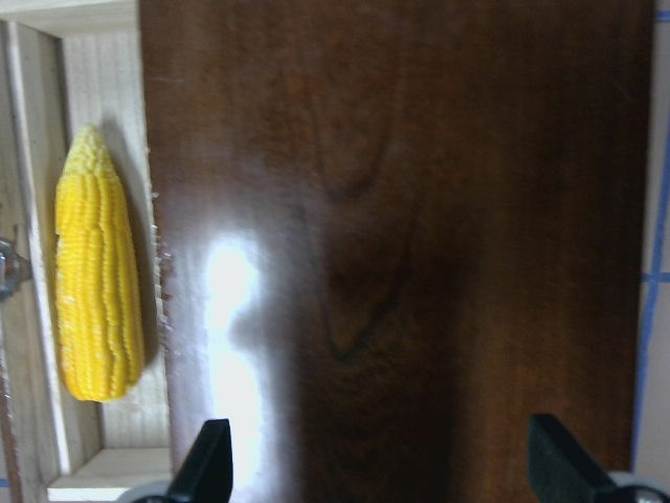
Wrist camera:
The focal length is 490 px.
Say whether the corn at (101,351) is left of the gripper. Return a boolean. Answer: true
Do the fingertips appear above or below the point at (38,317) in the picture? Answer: below
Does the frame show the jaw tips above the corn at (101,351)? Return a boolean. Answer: false
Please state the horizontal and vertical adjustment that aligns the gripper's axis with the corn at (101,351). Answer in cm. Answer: left by 17.1 cm, down by 2.6 cm
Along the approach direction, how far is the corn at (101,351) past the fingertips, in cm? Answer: approx. 15.8 cm
